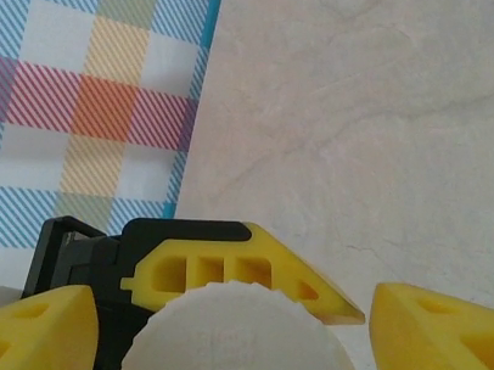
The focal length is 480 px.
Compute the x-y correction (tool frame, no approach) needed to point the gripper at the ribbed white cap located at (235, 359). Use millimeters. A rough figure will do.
Jog 1 mm right and 7 mm down.
